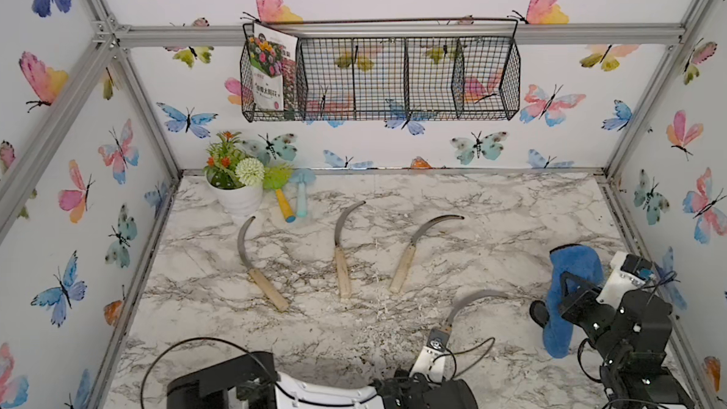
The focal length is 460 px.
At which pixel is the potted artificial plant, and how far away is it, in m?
(235, 177), 1.029 m
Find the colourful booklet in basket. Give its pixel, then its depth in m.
(270, 46), 0.886 m
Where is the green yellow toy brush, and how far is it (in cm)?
(275, 179), 119.8 cm
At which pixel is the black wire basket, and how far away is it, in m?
(389, 68), 0.987 m
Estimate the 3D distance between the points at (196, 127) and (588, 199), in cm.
101.3
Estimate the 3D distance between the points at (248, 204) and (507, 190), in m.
0.657
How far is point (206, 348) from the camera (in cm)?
92.4
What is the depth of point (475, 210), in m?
1.152
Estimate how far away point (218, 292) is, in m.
1.004
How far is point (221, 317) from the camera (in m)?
0.969
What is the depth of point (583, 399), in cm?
85.8
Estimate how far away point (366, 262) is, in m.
1.054
